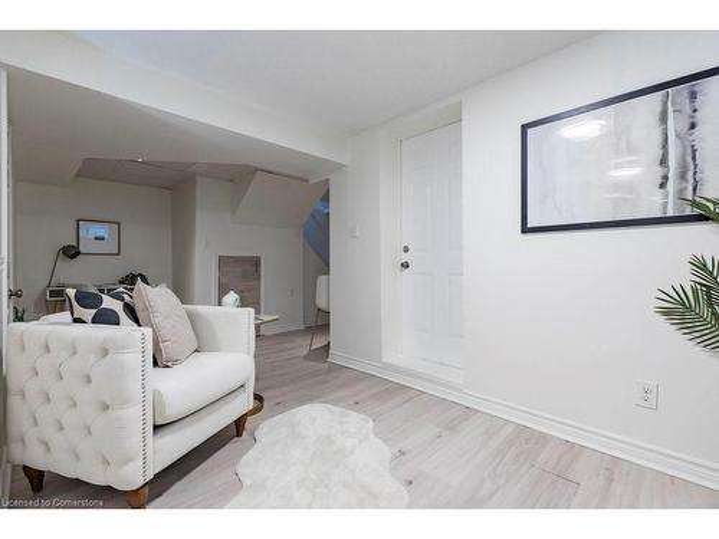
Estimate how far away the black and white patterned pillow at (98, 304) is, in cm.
147.9
